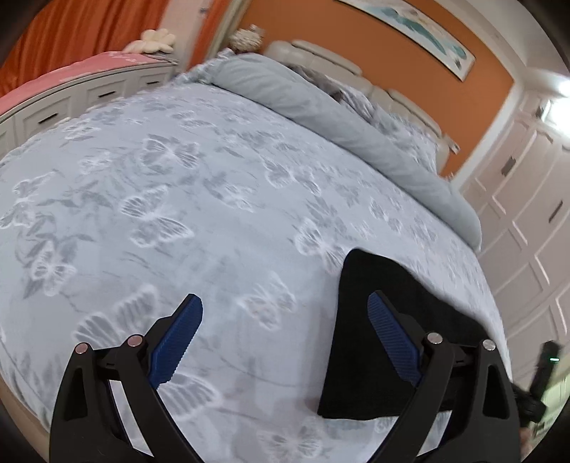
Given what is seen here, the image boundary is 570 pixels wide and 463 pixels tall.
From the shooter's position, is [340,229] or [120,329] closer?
[120,329]

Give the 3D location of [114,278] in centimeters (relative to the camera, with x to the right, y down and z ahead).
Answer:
(-18.7, 5.2, 18.6)

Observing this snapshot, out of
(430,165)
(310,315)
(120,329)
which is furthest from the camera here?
(430,165)

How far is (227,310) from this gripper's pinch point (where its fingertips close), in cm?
12.9

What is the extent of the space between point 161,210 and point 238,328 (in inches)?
7.62

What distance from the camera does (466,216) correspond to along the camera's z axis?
84.3cm

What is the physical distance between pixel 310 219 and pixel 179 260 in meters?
0.25

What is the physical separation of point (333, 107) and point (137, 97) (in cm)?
81.8

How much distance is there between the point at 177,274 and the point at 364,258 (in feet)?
1.02

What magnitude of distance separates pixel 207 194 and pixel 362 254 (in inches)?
11.61

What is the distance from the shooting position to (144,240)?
235 millimetres

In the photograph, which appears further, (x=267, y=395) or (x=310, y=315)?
(x=310, y=315)

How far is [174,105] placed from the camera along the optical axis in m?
0.54

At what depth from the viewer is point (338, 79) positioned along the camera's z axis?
4.543 feet

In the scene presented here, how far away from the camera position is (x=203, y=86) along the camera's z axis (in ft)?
2.57

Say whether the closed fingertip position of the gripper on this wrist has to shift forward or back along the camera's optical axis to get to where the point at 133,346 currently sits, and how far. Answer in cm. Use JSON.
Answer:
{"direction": "back", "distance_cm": 7.1}

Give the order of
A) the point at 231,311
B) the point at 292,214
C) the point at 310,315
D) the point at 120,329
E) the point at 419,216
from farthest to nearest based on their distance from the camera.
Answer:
1. the point at 419,216
2. the point at 292,214
3. the point at 310,315
4. the point at 231,311
5. the point at 120,329

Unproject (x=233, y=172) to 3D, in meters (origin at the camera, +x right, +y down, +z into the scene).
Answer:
(-0.098, -0.115, 0.411)

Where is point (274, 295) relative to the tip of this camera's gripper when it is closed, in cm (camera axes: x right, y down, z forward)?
(-1.2, 4.7, 13.9)

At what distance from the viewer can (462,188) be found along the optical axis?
184.2 centimetres

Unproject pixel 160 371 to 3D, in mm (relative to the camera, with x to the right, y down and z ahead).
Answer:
(-45, 51, 58)

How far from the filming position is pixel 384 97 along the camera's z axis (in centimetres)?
143.8

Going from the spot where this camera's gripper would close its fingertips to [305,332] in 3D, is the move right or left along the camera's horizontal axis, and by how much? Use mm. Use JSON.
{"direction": "right", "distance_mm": 27}

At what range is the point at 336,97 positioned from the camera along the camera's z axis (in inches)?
44.35

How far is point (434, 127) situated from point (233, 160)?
1.98 metres

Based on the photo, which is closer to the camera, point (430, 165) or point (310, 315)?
point (310, 315)

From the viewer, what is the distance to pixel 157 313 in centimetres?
18.9
